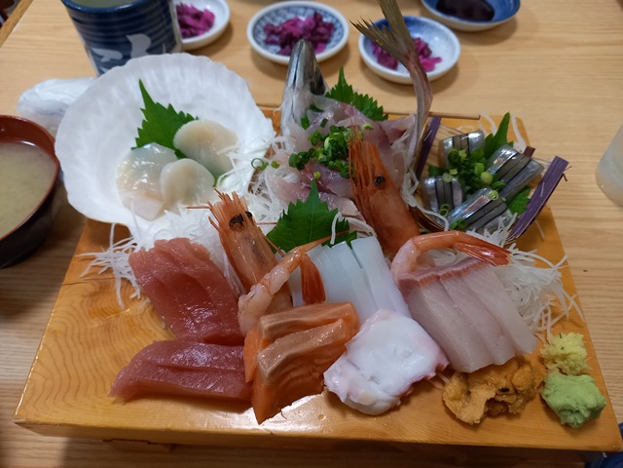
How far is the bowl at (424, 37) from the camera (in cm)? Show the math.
Endpoints: (358, 48), (461, 48)
Physical size ≈ 9.6 cm
Size in the image = 461 - 358 = 103 px
Focal length ≈ 450 px
Depth = focal length * physical size / size in the image = 450 * 9.6 / 103 = 41.9 cm
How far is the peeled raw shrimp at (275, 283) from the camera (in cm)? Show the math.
Endpoints: (327, 237), (243, 335)
Physical size ≈ 6.3 cm
Size in the image = sqrt((327 - 243)^2 + (335 - 237)^2) = 129 px
Depth = focal length * physical size / size in the image = 450 * 6.3 / 129 = 22.0 cm
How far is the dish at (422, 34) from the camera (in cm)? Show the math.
Endpoints: (358, 48), (460, 48)
Physical size ≈ 9.6 cm
Size in the image = 460 - 358 = 102 px
Depth = focal length * physical size / size in the image = 450 * 9.6 / 102 = 42.4 cm
